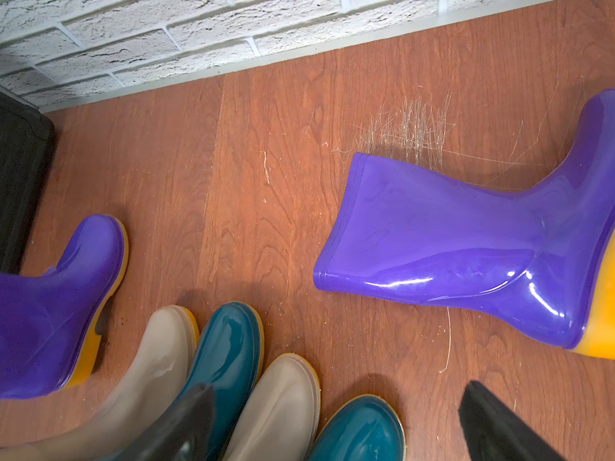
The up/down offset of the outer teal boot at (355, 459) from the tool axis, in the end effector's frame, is 0.20 metres down.
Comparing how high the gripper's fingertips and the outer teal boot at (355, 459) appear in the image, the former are higher.
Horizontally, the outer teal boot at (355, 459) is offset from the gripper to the right.
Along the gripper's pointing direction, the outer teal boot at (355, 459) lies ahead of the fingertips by 0.08 metres.
